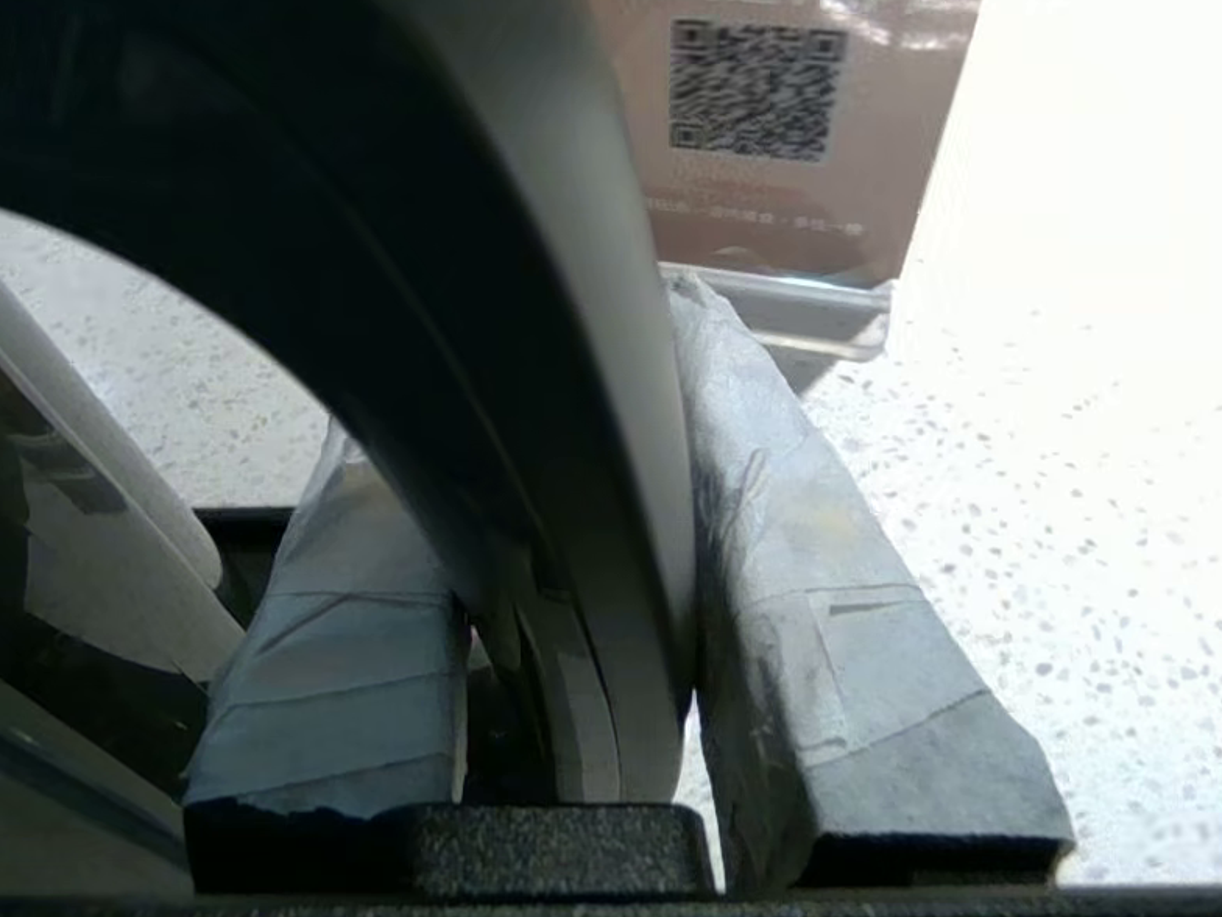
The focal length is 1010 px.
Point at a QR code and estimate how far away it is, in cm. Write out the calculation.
Location: (752, 69)
Edges: (669, 83), (836, 97)
Size in pixels = sqrt((836 - 669)**2 + (97 - 83)**2) = 168 px
True size ~ 4.5 cm
Depth = focal length * true size / size in pixels = 1010 * 4.5 / 168 = 27.1 cm
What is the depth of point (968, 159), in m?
0.358
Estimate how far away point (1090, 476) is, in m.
0.277
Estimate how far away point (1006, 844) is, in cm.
6.2
